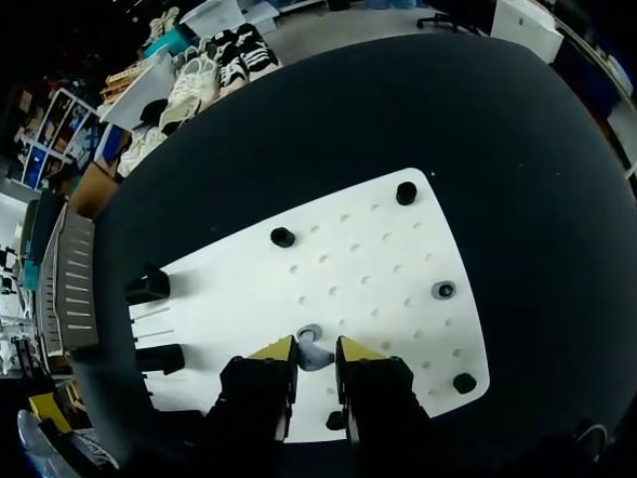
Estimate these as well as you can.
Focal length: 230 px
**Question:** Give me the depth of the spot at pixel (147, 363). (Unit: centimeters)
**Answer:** Approximately 12.4 cm

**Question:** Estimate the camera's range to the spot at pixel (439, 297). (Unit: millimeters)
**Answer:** Approximately 112 mm

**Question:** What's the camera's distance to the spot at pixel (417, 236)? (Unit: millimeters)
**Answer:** Approximately 127 mm

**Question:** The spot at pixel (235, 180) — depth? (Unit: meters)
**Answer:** Approximately 0.182 m

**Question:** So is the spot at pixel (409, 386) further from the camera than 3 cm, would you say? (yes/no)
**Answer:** Yes

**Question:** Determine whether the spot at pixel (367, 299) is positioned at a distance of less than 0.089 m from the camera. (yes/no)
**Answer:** No

